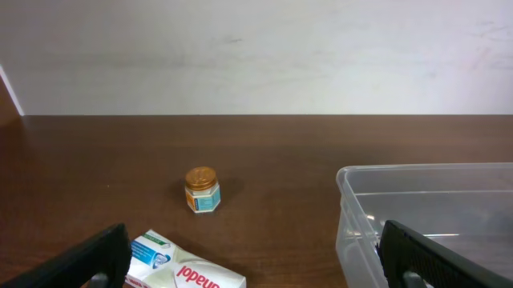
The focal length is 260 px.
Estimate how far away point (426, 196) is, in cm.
28.7
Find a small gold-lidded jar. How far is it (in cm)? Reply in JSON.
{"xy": [202, 189], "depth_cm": 32.4}
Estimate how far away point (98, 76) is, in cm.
58.5
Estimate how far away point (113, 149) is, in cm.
49.1
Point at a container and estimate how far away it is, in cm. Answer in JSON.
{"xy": [212, 274], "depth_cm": 23.5}
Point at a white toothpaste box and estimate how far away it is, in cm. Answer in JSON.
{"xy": [187, 270], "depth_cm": 23.6}
